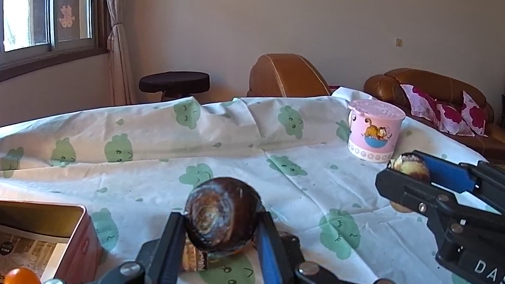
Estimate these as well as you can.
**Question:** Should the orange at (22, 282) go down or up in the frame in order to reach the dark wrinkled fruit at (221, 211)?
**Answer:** up

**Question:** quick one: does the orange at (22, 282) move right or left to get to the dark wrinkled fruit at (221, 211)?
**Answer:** right

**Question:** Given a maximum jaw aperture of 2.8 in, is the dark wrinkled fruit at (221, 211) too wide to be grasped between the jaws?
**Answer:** no

